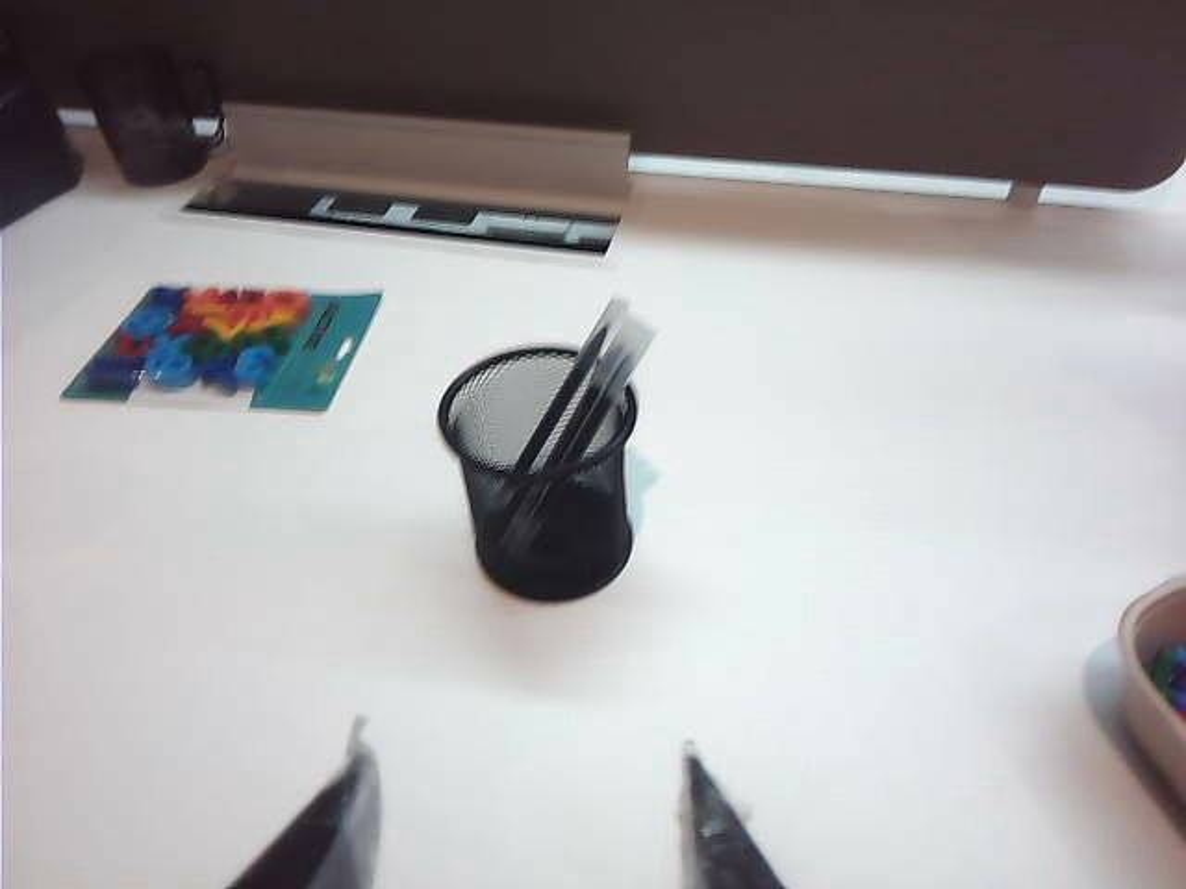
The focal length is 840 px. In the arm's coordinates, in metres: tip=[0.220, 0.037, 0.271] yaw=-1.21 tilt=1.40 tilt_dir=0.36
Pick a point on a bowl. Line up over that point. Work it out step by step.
Bowl: at (1157, 695)
Going straight down, the gripper lands: below the picture
Gap right in the picture ~ 0.213 m
Gap up in the picture ~ 0.137 m
Picture right, in the arm's axes = (cos(yaw), sin(yaw)) = (cos(-1.21), sin(-1.21)) = (0.353, -0.936)
Picture up, in the arm's axes = (-sin(yaw), cos(yaw)) = (0.936, 0.353)
Move = gap right * picture right + gap up * picture up = 0.213 * (0.353, -0.936) + 0.137 * (0.936, 0.353) = (0.203, -0.151) m
New position = tip + move = (0.220, 0.037) + (0.203, -0.151) = (0.423, -0.114) m
Length of the move = sqrt(0.203**2 + (-0.151)**2) = 0.253 m
Lined up before moving (within 0.02 m)? 0.253 >= 0.02, so no
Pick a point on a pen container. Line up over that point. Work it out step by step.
Pen container: at (543, 473)
Going straight down, the gripper lands: below the picture
Gap right in the picture ~ -0.025 m
Gap up in the picture ~ 0.206 m
Picture right, in the arm's axes = (cos(yaw), sin(yaw)) = (cos(-1.21), sin(-1.21)) = (0.353, -0.936)
Picture up, in the arm's axes = (-sin(yaw), cos(yaw)) = (0.936, 0.353)
Move = gap right * picture right + gap up * picture up = -0.025 * (0.353, -0.936) + 0.206 * (0.936, 0.353) = (0.184, 0.096) m
New position = tip + move = (0.220, 0.037) + (0.184, 0.096) = (0.404, 0.133) m
Length of the move = sqrt(0.184**2 + 0.096**2) = 0.208 m
Lined up before moving (within 0.02 m)? 0.208 >= 0.02, so no
